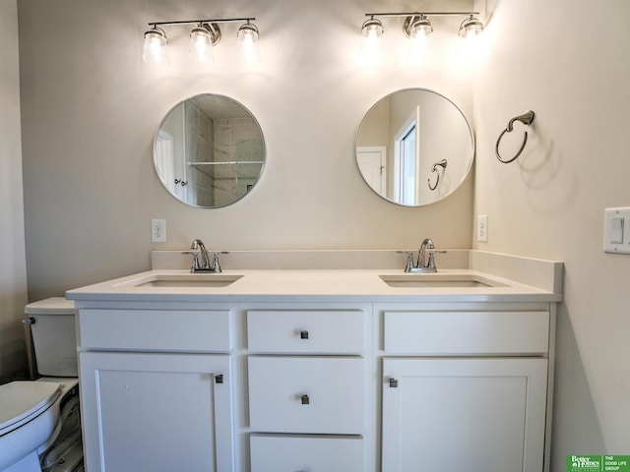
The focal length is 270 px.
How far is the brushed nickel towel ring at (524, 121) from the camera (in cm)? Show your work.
Edge pixels: (521, 114), (504, 164)
Real span ≈ 19.2 cm
Span in pixels = √((521 − 504)² + (164 − 114)²) = 53 px
Depth = focal length × real span ÷ span in pixels = 270 × 19.2 ÷ 53 = 97.8 cm
